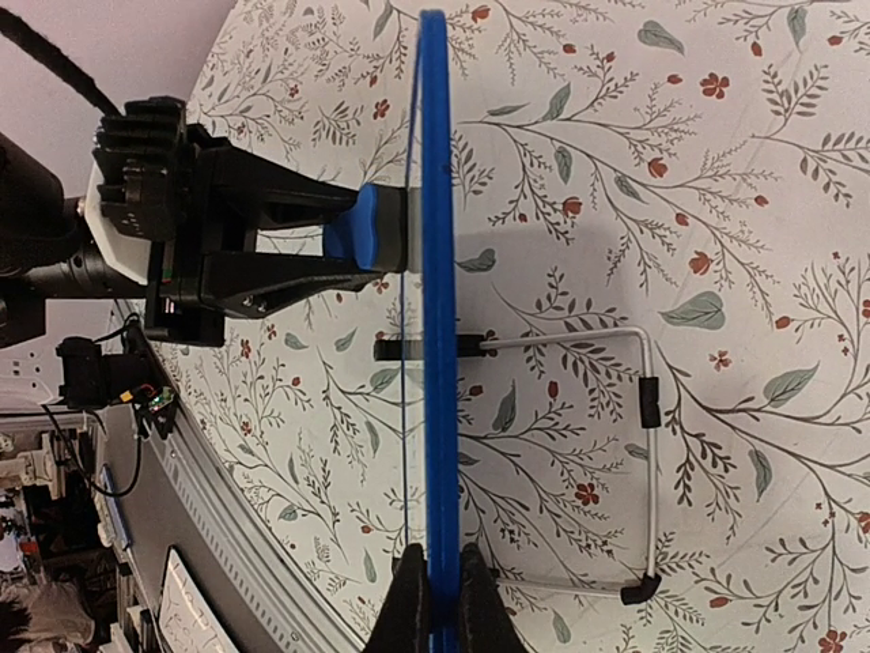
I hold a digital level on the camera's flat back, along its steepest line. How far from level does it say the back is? 34 deg
